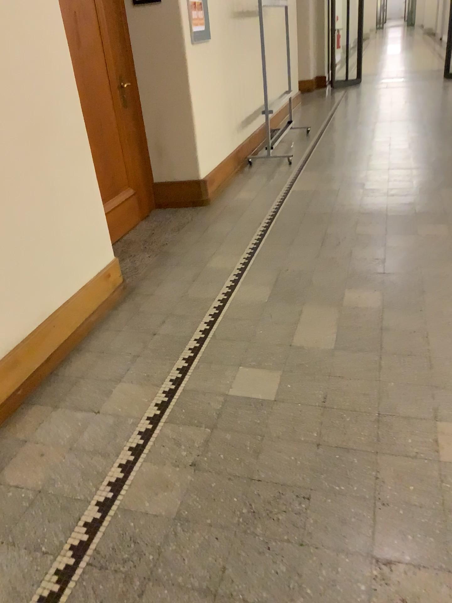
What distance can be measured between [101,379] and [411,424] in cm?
132

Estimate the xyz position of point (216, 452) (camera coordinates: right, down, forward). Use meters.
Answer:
(-0.03, 0.57, 1.81)

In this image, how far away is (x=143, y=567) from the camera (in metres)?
1.44

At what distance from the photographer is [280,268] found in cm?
309

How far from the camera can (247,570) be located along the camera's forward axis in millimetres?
1405

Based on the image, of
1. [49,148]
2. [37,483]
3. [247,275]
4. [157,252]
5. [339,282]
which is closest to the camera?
[37,483]

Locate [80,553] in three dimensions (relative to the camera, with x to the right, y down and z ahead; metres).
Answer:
(-0.44, 0.78, 1.51)

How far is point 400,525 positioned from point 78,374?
1.49 metres

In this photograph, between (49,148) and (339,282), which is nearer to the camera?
(49,148)

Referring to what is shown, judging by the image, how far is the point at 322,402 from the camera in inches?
78.1

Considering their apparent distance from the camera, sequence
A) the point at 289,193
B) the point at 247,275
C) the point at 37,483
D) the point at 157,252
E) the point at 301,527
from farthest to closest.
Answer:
1. the point at 289,193
2. the point at 157,252
3. the point at 247,275
4. the point at 37,483
5. the point at 301,527

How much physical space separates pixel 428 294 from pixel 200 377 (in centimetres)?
129

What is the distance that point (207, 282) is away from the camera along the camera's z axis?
3014 mm

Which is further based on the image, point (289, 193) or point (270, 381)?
point (289, 193)

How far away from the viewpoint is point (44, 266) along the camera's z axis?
232cm

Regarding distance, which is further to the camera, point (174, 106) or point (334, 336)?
point (174, 106)

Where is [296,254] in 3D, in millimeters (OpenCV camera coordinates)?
(464, -262, 3246)

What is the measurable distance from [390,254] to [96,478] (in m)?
2.20

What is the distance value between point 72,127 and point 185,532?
1914 millimetres

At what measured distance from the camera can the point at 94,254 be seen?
2738 mm

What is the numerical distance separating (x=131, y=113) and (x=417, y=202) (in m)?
2.30

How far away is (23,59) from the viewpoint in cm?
210

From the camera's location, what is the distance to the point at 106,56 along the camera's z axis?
3.51 m
